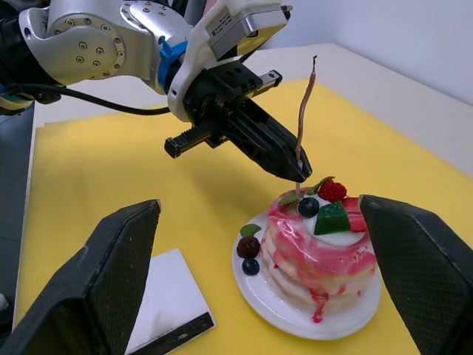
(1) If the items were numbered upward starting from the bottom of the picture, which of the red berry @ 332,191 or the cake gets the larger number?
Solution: the red berry
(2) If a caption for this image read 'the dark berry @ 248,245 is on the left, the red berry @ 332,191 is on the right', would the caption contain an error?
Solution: no
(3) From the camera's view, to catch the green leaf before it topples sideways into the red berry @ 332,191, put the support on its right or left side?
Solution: right
